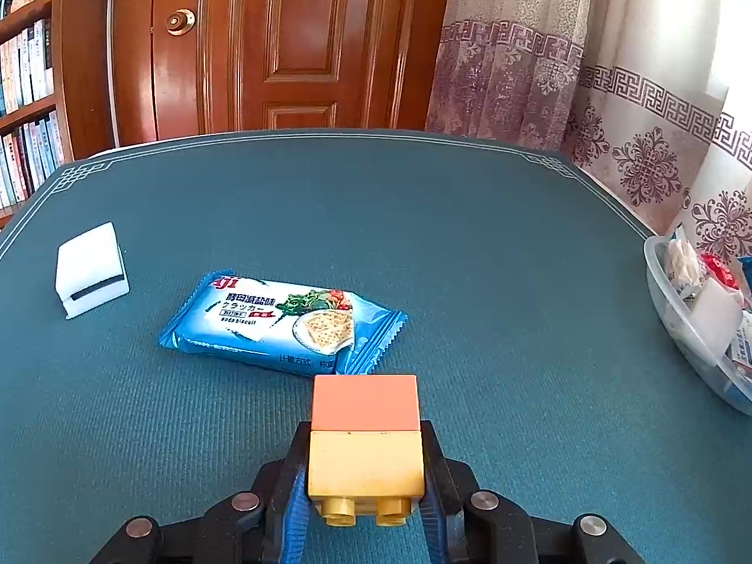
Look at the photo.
Considering only width, is the orange-and-yellow block seen at (367, 467) too wide to pass between fingers opened to 5.2 cm?
=> Nope
The blue cracker packet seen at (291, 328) is the goal: which vertical direction on screen gets the orange-and-yellow block seen at (367, 467) there?
=> Up
depth check: moving the orange-and-yellow block seen at (367, 467) to the blue cracker packet, does it go closer to the camera or farther from it?
=> Farther
